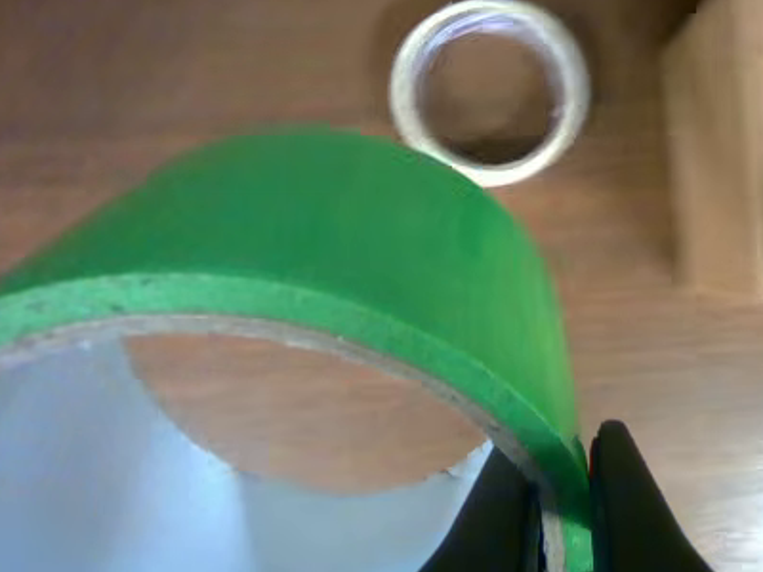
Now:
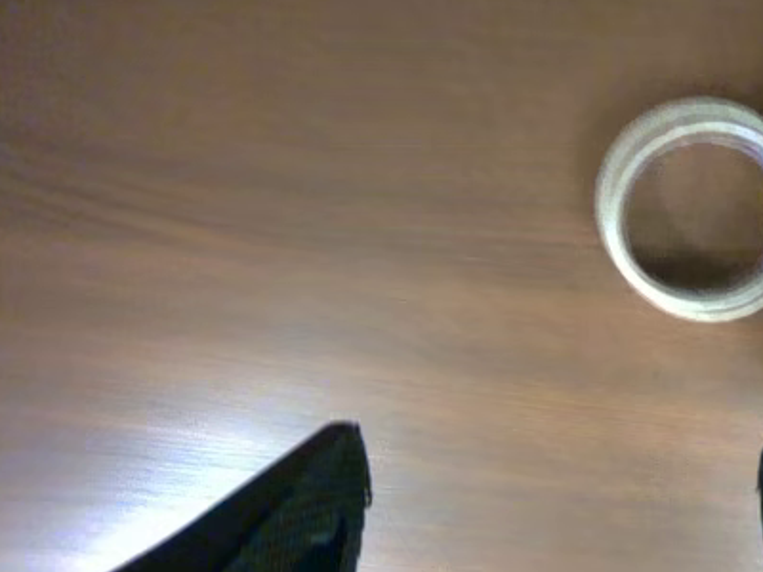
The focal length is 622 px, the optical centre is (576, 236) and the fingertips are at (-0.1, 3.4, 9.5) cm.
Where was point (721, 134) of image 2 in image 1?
[496, 23]
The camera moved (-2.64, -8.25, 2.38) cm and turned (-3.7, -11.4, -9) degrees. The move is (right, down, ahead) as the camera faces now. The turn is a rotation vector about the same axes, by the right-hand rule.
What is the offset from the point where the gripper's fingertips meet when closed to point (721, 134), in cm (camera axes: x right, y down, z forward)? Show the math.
Same point in image 1: (496, 23)
Lens distortion: small
Without the rotation = (496, 23) rotated by (3.7, 11.4, 9) degrees = (658, -23)
Shift in y = -23 − 134 = -157 px
Pixels from centre = -23 − 236 = -259 px
Depth = (focal length × move down − pixels from centre × move ahead) ÷ shift = (622 × (-8.25) − (-259) × 2.38) ÷ (-157) = (-5131.5 − (-616.42)) ÷ (-157) = -4515.08 ÷ (-157) = 28.8 cm
Right of the camera = (x − centre x) × depth ÷ focal length = (721 − 576) × 28.8 ÷ 622 = 6.7 cm
Down from the camera = (y − centre y) × depth ÷ focal length = (134 − 236) × 28.8 ÷ 622 = -4.7 cm
From the fingertips = (right, down, depth) − fingertips = (6.7, -4.7, 28.8) − (-0.1, 3.4, 9.5) = (6.8, -8.1, 19.3) cm
Is that point where the fingertips would close? no
